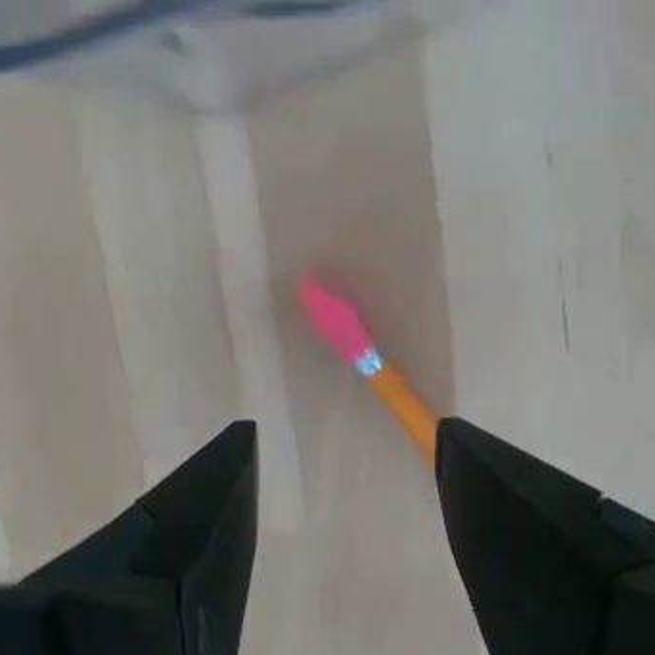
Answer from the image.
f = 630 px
What's the horizontal offset of the orange pencil from the tool tip in this view? [meters]

left 0.001 meters

Vertically, in the tool's frame, how far is it from the tool tip's line to the orange pencil? [meters]

up 0.002 meters

With 0.09 meters more along my pointing direction, would I still be short of the orange pencil?

no

